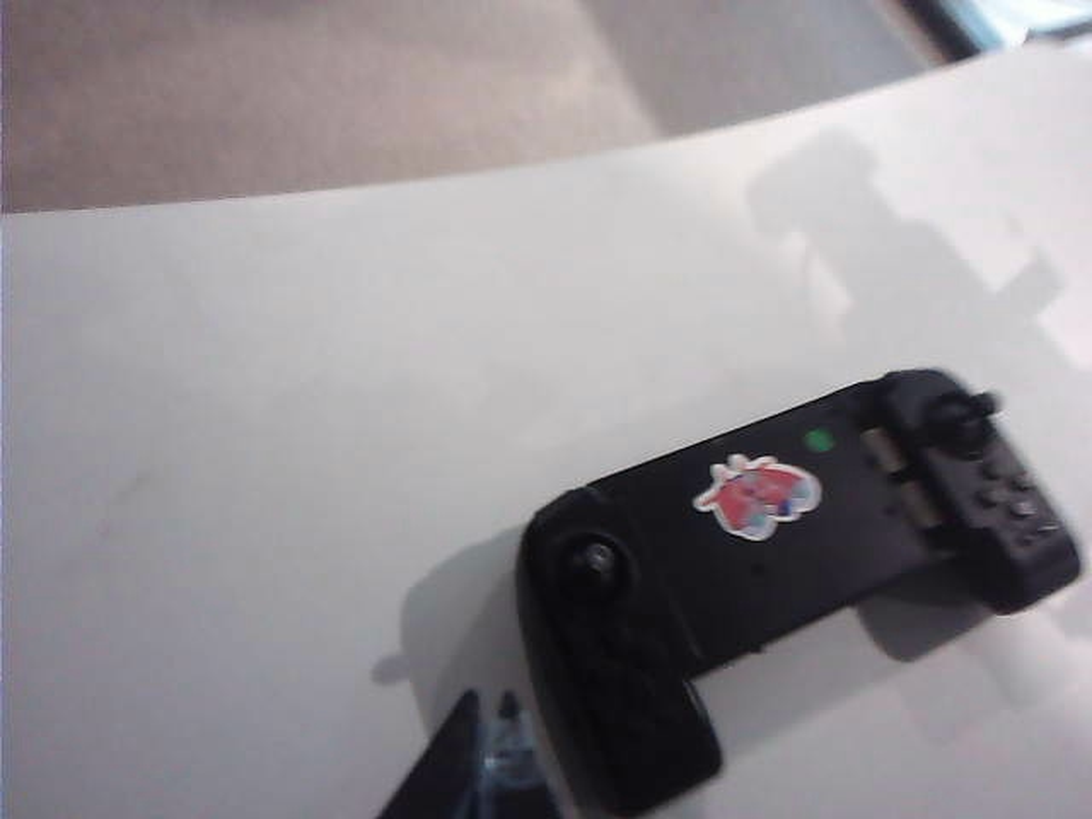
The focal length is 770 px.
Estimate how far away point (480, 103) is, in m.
1.371
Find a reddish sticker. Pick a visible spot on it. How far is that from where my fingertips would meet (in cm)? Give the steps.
Where the fingertips would meet: pixel (484, 721), depth ≈ 9.5 cm
Reddish sticker: pixel (760, 493), depth ≈ 30.5 cm
Ahead = object depth - fingertip depth = 30.5 - 9.5 = 21.0 cm
Right of the fingertips ≈ 8.8 cm
Down from the fingertips ≈ -0.5 cm
Distance = √(ahead² + right² + down²) = √(21.0² + 8.8² + (-0.5)²) = 22.8 cm
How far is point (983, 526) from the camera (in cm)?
30.5
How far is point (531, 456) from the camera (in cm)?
32.6
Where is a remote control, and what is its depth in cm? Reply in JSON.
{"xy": [669, 567], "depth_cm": 28.4}
